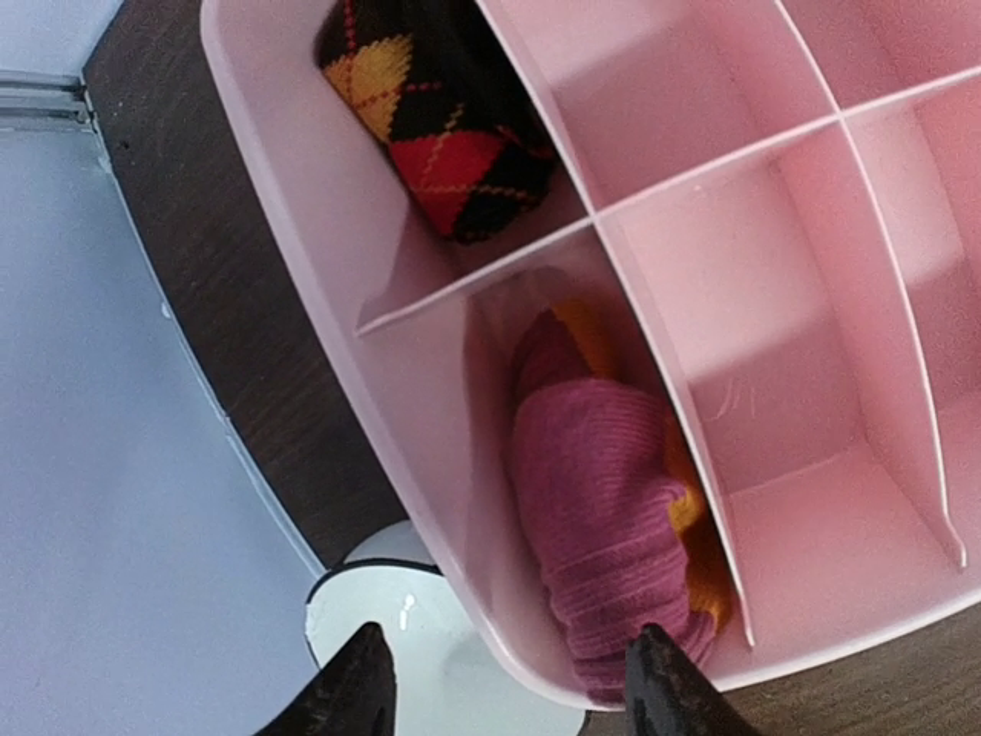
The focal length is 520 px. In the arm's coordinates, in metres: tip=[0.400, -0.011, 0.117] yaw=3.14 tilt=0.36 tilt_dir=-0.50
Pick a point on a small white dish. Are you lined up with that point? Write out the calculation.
Small white dish: at (454, 689)
Where the gripper would land: (548, 569)
Offset right in the picture ≈ -0.043 m
Offset up in the picture ≈ -0.093 m
Picture right, in the arm's axes = (cos(yaw), sin(yaw)) = (cos(3.14), sin(3.14)) = (-1.000, 0.002)
Picture up, in the arm's axes = (-sin(yaw), cos(yaw)) = (-0.002, -1.000)
Move = offset right × picture right + offset up × picture up = -0.043 × (-1.000, 0.002) + (-0.093) × (-0.002, -1.000) = (0.043, 0.093) m
Target = tip + move = (0.400, -0.011) + (0.043, 0.093) = (0.443, 0.082) m
Length of the move = √(0.043² + 0.093²) = 0.102 m
Lined up (within 0.02 m)? 0.102 ≥ 0.02, so no
